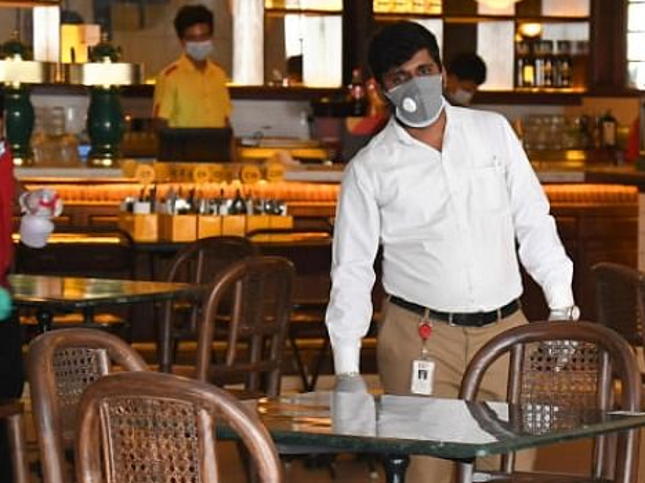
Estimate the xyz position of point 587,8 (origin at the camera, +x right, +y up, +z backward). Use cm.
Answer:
(178, 157, -1492)

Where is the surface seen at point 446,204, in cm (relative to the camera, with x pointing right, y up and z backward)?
(31, 9, -564)

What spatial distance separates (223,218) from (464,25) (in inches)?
223

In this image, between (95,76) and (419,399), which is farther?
(95,76)

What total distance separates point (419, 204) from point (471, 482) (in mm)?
1309

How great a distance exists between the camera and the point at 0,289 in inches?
248

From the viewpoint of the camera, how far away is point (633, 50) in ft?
44.7

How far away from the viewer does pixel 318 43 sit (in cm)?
1462

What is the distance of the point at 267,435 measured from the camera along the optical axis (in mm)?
3509

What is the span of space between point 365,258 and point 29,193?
221 cm

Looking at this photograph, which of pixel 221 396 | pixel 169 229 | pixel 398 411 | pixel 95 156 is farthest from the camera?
pixel 95 156

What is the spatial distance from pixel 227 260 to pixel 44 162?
157 inches

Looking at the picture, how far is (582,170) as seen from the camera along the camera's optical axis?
12214mm

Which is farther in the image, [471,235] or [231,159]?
[231,159]

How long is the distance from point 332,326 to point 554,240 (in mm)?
670

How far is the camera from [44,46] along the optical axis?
14.1 meters

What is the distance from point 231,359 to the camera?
6.62m

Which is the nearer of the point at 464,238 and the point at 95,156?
the point at 464,238

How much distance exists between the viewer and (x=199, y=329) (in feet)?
21.3

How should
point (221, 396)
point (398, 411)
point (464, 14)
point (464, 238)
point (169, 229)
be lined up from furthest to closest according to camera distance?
point (464, 14)
point (169, 229)
point (464, 238)
point (398, 411)
point (221, 396)

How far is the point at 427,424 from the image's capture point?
4067 millimetres

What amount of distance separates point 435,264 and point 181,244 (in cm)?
353

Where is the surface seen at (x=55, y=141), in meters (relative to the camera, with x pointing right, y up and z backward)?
(-1.37, 0.52, -11.70)
